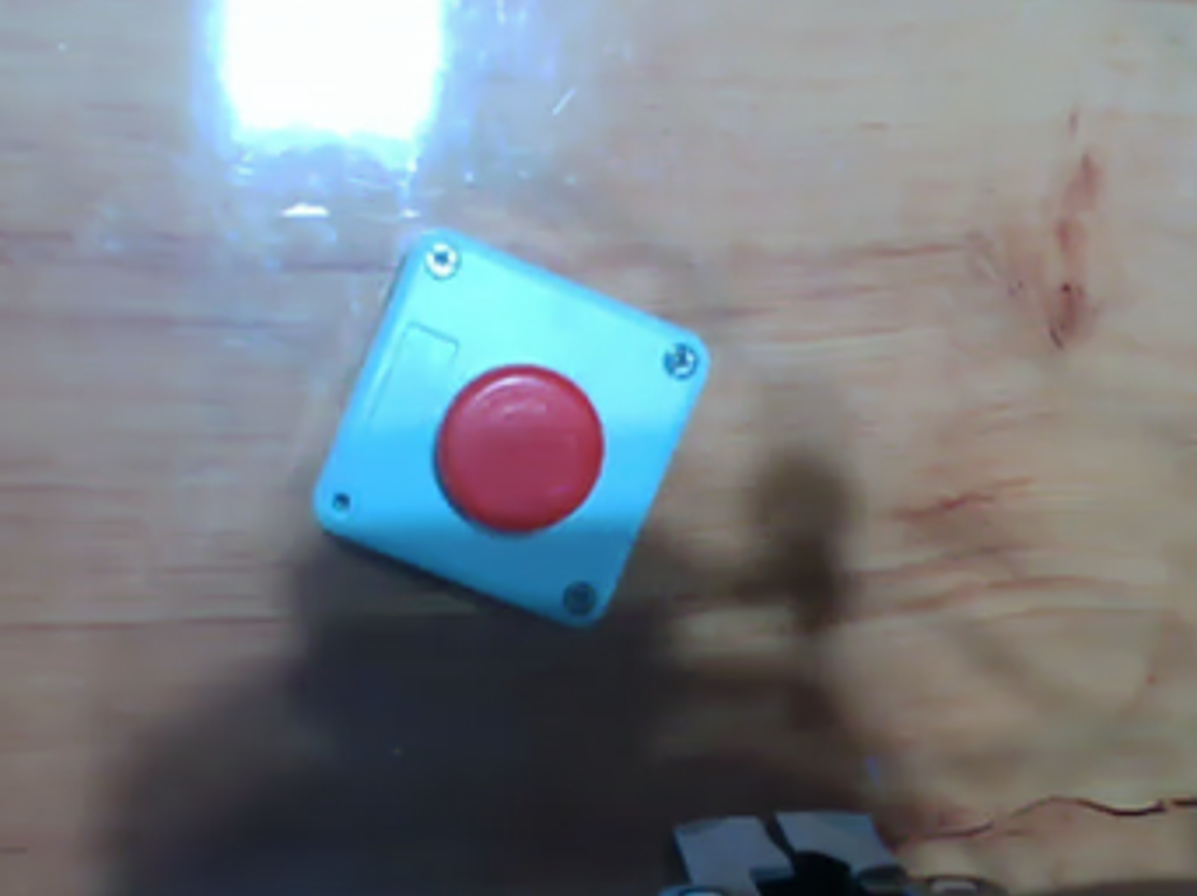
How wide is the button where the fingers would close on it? 1.4 inches
